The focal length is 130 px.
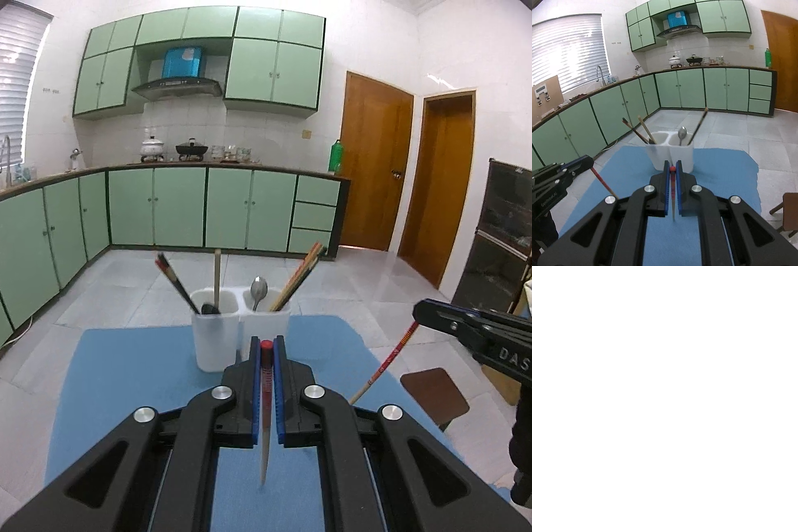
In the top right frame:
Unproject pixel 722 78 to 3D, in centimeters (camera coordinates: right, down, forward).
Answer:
(86.6, -83.4, 163.1)

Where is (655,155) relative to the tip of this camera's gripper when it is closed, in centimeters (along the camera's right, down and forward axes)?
(-4.0, 3.7, 27.3)

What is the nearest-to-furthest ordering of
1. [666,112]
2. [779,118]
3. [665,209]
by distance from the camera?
1. [665,209]
2. [779,118]
3. [666,112]

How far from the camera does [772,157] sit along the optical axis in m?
0.884

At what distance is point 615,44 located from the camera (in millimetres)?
1856

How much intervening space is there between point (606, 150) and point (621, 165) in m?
1.234

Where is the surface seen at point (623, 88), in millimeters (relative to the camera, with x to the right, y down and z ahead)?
(-592, -627, 1642)

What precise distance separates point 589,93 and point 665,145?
1374mm

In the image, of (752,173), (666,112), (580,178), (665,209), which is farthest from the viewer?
(666,112)

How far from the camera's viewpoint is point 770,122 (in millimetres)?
1372

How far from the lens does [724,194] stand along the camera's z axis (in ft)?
0.992

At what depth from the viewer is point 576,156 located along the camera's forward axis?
1186mm

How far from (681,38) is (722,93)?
1.434 metres

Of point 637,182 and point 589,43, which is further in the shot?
point 589,43

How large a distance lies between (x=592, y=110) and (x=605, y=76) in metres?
0.958

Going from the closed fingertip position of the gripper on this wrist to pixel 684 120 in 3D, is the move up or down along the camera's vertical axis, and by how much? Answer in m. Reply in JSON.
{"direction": "up", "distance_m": 0.228}

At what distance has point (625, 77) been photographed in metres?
2.267

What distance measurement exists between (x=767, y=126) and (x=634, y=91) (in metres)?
2.041

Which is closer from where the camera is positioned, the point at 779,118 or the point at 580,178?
the point at 580,178

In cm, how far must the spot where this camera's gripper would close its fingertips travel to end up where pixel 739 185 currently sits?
30.9

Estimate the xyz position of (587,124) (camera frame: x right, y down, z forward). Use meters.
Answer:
(-0.921, -0.101, 1.288)

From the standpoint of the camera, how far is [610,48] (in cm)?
179.9

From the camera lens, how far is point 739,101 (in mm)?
1671

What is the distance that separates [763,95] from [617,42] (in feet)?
9.083

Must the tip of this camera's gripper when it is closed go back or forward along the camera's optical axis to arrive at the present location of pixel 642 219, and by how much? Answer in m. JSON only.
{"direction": "back", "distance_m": 0.075}

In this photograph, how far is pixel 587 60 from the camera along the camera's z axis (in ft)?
4.969

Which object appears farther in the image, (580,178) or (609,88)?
(609,88)
